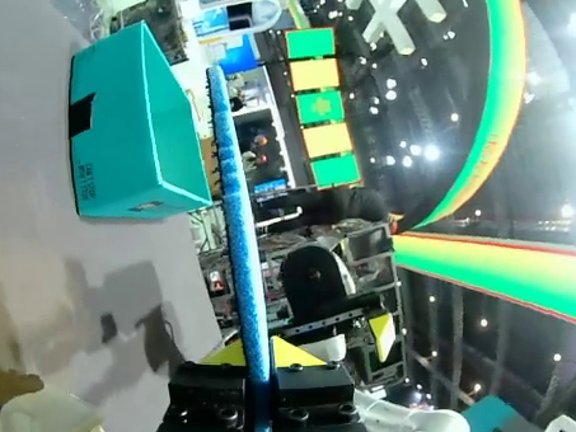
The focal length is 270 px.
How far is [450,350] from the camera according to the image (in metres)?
4.83

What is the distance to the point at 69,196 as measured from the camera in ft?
0.93

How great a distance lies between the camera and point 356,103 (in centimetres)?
664.7

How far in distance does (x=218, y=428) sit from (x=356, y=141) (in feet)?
24.31

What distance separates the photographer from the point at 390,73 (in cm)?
536.4

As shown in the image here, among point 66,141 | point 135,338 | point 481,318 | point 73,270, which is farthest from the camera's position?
point 481,318

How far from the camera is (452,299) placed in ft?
15.79

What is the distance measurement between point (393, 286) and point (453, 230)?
3750 mm

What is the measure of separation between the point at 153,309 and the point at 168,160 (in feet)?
1.29

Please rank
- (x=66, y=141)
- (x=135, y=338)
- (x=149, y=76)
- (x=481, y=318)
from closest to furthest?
(x=66, y=141), (x=135, y=338), (x=149, y=76), (x=481, y=318)

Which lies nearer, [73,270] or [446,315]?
[73,270]

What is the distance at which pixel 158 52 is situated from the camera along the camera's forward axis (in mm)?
405

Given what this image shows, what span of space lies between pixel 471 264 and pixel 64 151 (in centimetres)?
525.8

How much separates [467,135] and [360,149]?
3236 millimetres

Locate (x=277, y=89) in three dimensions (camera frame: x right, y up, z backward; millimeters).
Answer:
(-229, 3285, -6435)

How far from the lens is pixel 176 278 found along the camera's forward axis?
64.4cm

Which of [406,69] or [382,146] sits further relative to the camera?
[382,146]

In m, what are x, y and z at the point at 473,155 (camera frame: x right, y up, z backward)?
(3.358, 1.169, -3.952)

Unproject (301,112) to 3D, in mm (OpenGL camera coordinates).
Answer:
(381, 2707, -6664)

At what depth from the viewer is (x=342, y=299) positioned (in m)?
0.28

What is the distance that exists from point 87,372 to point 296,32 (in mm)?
7537

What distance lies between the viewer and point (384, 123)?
6.07 meters
